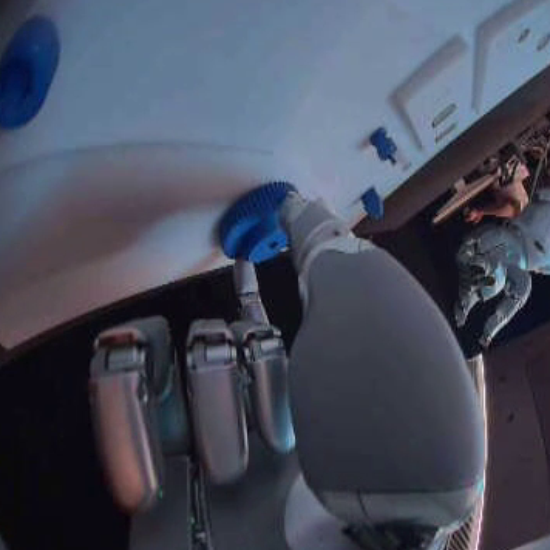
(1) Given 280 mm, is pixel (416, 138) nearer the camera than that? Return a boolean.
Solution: True
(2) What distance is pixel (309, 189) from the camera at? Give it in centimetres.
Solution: 14.9 cm.
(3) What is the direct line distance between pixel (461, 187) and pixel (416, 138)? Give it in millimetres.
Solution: 1537 mm.
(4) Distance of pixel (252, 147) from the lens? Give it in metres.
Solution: 0.085 m.
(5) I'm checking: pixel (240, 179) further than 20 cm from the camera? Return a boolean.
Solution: False
